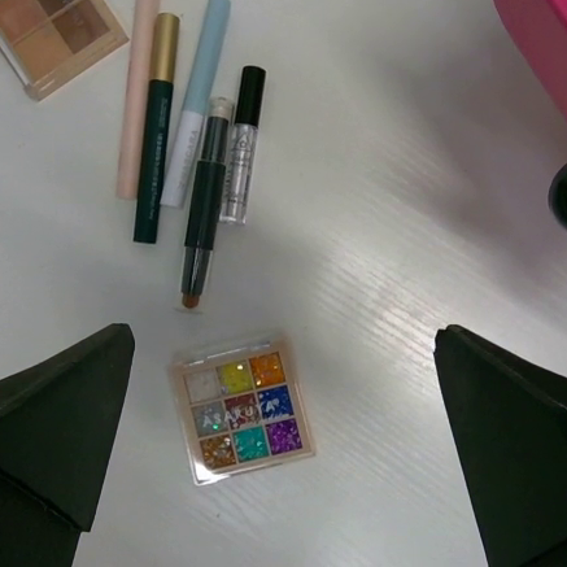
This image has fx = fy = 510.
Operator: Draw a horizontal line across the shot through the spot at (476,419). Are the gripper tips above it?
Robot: Yes.
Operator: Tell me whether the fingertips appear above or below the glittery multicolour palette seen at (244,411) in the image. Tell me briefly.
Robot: The fingertips appear above the glittery multicolour palette seen at (244,411) in the image.
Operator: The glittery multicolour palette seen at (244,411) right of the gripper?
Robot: no
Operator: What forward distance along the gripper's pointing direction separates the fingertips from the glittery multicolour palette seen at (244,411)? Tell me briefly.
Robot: Around 4.4 centimetres to go.
